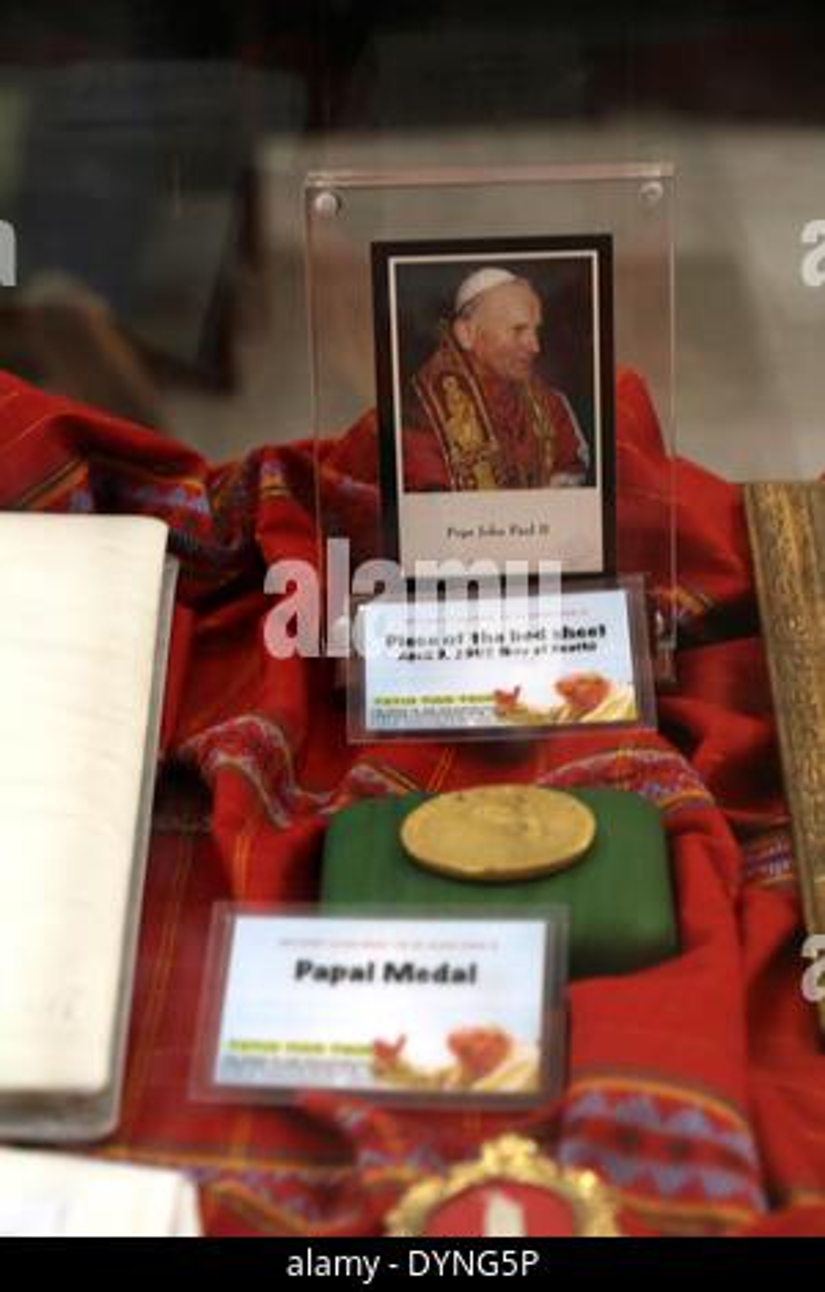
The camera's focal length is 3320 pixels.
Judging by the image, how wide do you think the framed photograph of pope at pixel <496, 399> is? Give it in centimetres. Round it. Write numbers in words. Seven centimetres
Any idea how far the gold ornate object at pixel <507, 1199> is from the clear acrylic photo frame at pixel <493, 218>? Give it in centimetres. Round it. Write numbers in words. Thirty-one centimetres
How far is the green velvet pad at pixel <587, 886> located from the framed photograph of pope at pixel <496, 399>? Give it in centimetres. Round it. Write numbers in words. Seventeen centimetres
